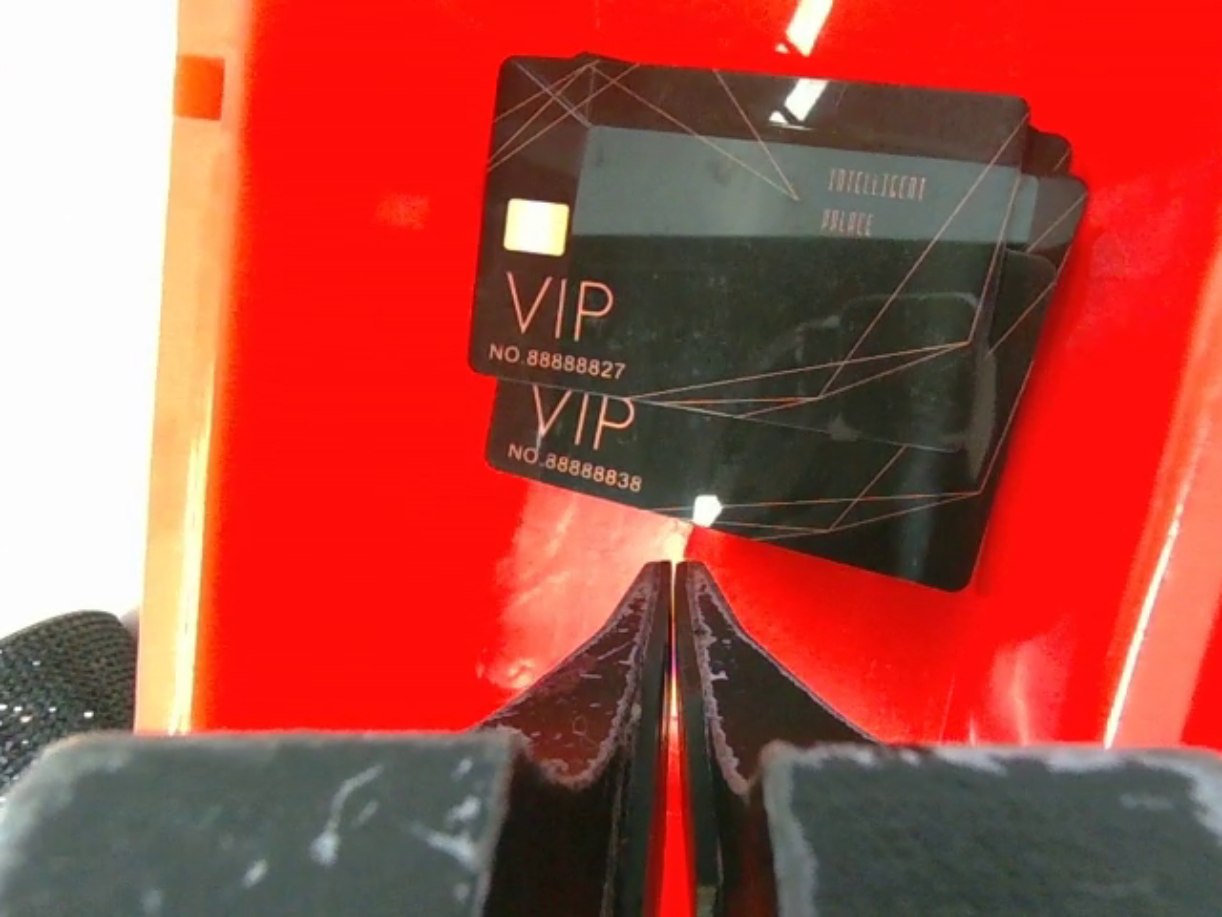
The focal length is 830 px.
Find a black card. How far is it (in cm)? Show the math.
Location: (732, 214)
Endpoints: (724, 402), (768, 76)
Size in pixels = sqrt((768 - 724)^2 + (402 - 76)^2) = 329 px
Physical size: about 5.4 cm
Distance = focal length * physical size / size in pixels = 830 * 5.4 / 329 = 13.6 cm
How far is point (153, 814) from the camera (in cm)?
3.1
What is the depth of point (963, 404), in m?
0.133
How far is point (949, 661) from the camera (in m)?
0.149
